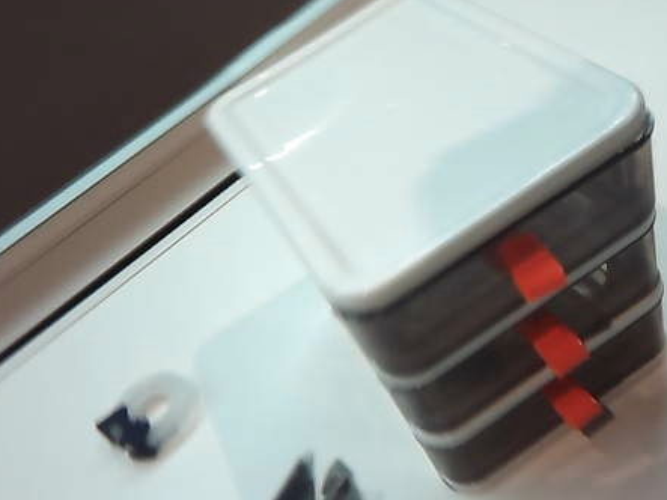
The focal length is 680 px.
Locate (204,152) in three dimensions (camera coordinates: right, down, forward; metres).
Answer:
(-0.111, -0.084, 0.597)

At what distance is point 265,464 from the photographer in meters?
0.378

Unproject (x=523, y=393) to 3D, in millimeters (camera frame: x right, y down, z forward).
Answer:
(81, 61, 289)

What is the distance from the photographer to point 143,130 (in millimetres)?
645

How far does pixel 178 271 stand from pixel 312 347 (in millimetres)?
143

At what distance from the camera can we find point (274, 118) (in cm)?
29.0

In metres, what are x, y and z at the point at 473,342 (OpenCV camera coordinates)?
(0.052, 0.034, 0.252)

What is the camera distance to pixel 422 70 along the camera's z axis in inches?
10.70

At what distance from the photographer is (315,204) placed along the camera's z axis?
24.6 centimetres

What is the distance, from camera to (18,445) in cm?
46.0

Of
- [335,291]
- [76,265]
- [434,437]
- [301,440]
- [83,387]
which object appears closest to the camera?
[335,291]

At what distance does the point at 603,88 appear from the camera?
224mm

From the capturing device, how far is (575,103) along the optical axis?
0.226 metres

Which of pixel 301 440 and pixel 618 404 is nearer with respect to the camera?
pixel 618 404

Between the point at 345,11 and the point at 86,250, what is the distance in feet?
1.072

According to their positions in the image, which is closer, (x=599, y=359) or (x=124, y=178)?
(x=599, y=359)

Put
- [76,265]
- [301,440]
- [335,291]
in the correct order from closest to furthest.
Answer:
[335,291]
[301,440]
[76,265]

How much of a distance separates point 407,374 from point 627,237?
0.323ft

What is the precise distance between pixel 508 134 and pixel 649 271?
10.1cm

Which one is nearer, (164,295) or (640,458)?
(640,458)

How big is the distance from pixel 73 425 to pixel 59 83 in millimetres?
289

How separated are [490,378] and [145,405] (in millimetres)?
235

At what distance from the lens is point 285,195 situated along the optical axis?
256mm
